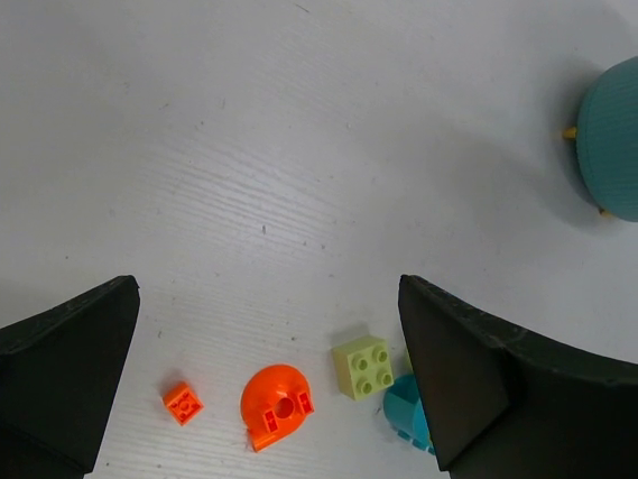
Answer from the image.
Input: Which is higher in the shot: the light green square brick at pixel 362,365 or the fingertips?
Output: the fingertips
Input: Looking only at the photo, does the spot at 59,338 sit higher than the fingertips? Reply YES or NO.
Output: NO
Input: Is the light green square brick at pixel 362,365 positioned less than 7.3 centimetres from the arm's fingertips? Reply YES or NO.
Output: NO
